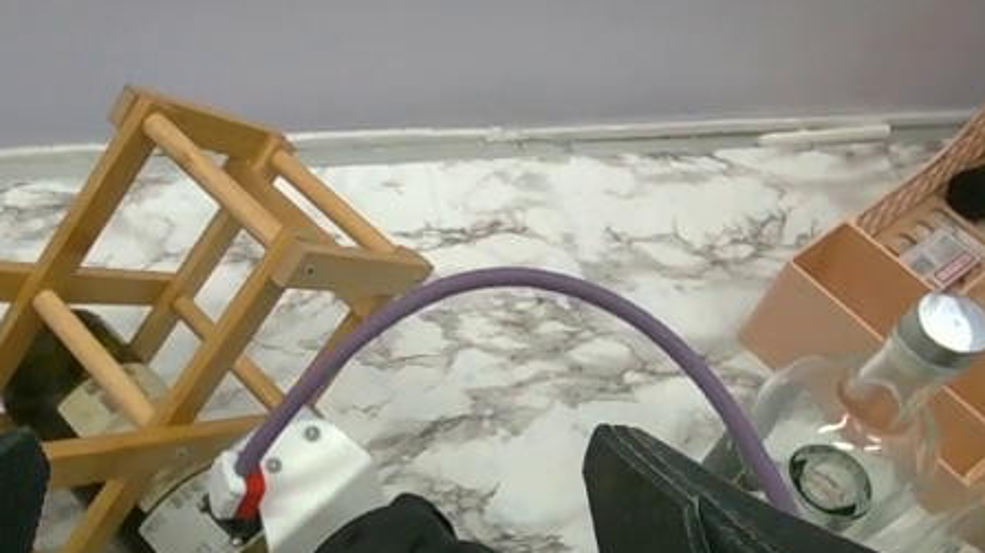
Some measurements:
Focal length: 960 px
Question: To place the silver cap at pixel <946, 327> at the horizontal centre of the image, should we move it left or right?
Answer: Left

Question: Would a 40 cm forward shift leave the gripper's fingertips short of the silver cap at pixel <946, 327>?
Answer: No

